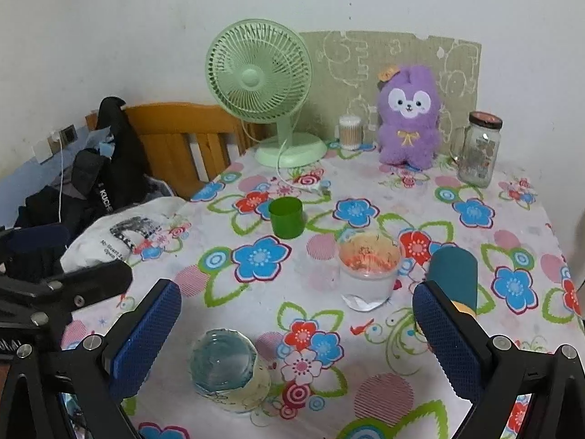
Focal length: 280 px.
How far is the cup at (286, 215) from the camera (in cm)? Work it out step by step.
Physical span ≈ 6.5 cm
Endpoints: (283, 197), (290, 238)
Span in the image = √((290 − 283)² + (238 − 197)²) = 42 px
Distance from the camera = focal length × physical span / span in the image = 280 × 6.5 / 42 = 43.3 cm
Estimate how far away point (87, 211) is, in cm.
76.2
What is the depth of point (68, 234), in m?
0.172
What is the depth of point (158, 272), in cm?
38.2
